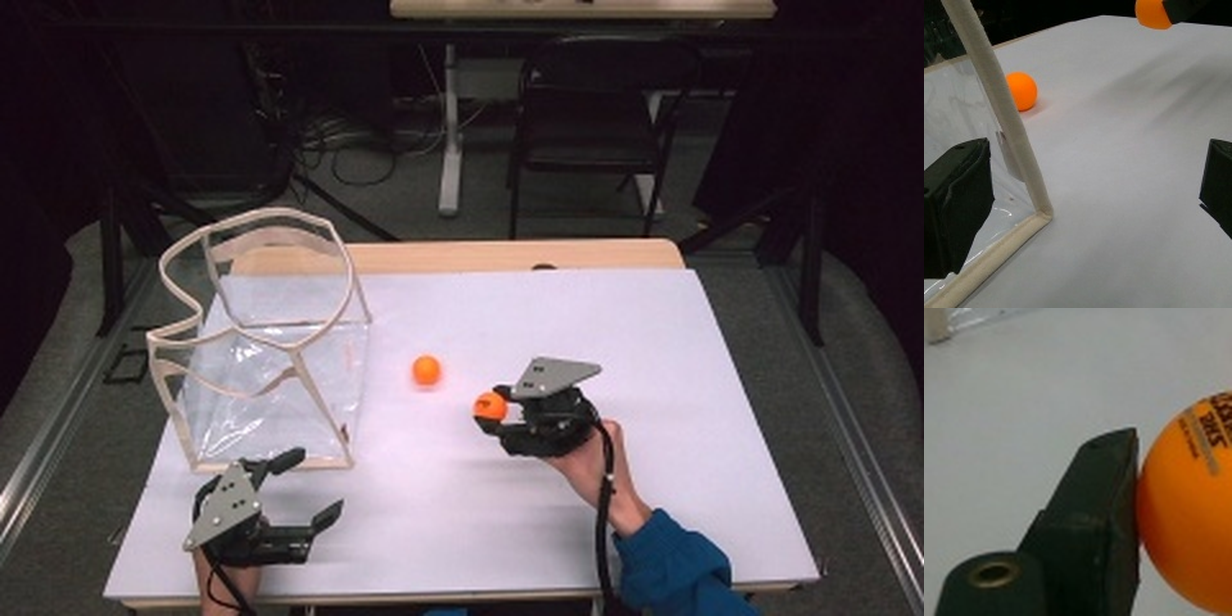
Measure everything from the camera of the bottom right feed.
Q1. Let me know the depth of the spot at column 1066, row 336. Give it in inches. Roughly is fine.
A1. 10 in

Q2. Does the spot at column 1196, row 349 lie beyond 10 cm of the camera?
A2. Yes

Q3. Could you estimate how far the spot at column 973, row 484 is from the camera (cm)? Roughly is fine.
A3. 22 cm

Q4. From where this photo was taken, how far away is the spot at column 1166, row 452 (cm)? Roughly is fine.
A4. 8 cm

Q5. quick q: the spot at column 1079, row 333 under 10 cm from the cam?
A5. No

